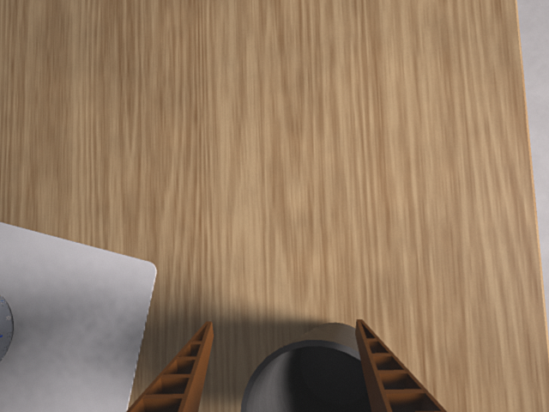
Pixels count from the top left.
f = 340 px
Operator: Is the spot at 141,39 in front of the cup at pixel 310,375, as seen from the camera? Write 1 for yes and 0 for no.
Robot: 0
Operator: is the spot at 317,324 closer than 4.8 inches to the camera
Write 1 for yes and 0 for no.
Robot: 0
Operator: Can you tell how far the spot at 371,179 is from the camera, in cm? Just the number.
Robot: 24.0
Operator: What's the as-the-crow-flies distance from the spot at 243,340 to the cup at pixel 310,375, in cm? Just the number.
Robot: 5.5
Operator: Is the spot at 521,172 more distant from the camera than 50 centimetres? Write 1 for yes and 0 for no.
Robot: 0
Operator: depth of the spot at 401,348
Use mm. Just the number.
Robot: 226
